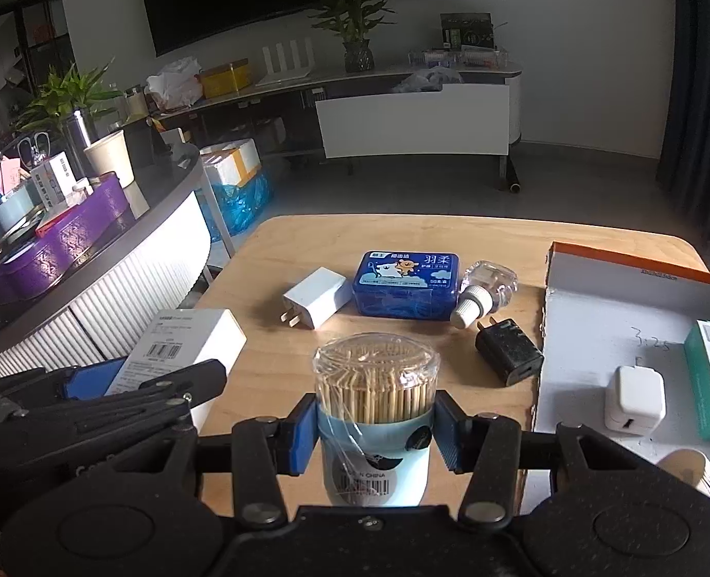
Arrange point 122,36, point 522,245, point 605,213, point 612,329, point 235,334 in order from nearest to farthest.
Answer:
point 235,334, point 612,329, point 522,245, point 605,213, point 122,36

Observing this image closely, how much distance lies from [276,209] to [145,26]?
4.111ft

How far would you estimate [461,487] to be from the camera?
0.208m

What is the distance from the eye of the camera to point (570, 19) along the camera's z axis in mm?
1009

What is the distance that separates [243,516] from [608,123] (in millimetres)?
1735

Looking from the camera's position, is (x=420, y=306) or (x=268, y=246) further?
(x=268, y=246)

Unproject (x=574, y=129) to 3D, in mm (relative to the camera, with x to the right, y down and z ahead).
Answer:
(894, -672, 1312)

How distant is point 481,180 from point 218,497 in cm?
135.9

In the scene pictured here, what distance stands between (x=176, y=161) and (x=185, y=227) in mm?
141

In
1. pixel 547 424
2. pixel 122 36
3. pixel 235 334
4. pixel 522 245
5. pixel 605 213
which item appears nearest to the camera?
pixel 235 334

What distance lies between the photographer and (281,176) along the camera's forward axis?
1.569 metres

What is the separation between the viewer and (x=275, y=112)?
1469mm

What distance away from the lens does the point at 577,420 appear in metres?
0.222

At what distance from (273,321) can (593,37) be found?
1.536m

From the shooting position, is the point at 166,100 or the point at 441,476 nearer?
the point at 441,476

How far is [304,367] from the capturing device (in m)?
0.308

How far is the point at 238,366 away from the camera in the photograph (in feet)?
1.048

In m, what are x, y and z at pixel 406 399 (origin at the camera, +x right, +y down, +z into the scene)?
(0.016, 0.033, 0.113)

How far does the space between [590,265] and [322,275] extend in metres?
0.245

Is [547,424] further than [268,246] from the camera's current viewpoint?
No

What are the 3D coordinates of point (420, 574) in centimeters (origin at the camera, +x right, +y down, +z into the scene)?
(0.9, 4.0, 4.2)

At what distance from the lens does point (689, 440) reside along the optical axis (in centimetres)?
18.1

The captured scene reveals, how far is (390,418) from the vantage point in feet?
0.365
